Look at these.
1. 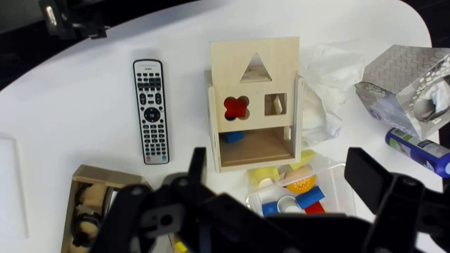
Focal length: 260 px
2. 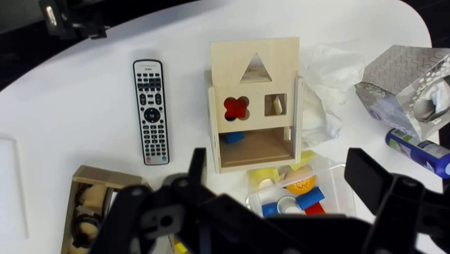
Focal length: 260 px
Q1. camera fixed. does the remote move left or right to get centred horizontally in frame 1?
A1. Right

